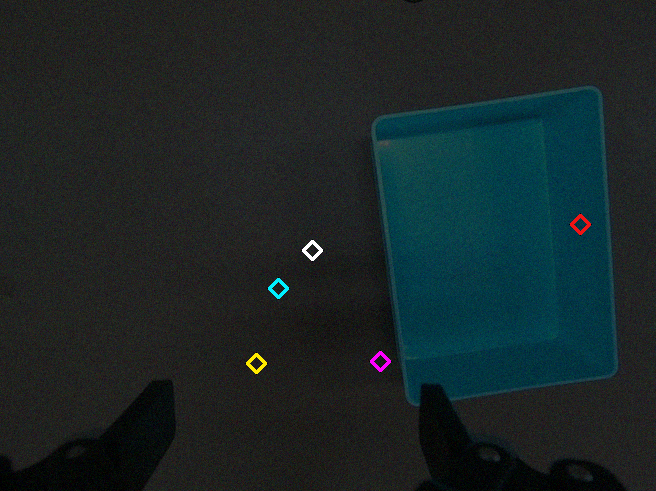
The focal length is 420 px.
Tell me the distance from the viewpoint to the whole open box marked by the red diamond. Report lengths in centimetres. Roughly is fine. 49 centimeters
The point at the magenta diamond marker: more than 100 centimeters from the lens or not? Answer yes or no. No
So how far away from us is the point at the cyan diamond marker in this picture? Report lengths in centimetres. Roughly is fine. 55 centimeters
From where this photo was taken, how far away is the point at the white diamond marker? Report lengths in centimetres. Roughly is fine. 55 centimeters
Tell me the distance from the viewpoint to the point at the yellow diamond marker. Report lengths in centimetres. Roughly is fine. 57 centimeters
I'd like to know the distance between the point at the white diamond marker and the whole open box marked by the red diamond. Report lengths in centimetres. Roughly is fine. 32 centimeters
